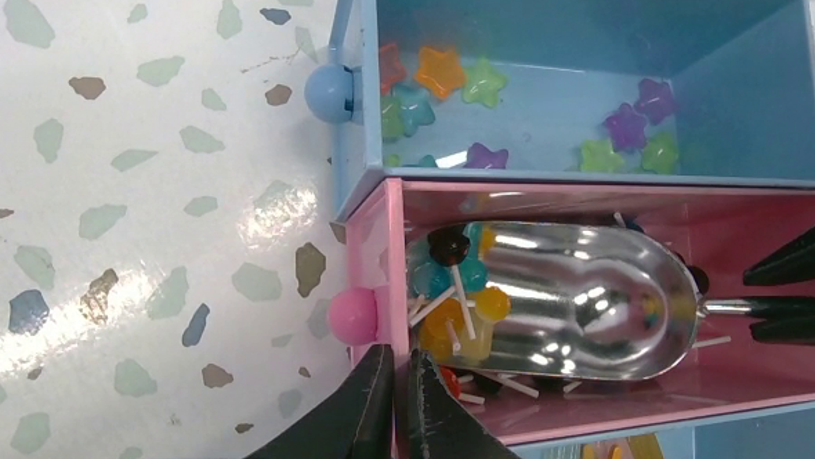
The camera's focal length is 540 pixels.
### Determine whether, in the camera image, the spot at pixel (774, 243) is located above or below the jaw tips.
above

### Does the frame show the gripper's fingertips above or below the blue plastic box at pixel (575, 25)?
below

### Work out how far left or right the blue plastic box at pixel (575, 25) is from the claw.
right 63 mm

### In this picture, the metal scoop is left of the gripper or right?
right

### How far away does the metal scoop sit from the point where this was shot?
187 mm

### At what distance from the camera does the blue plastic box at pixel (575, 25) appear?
201 mm

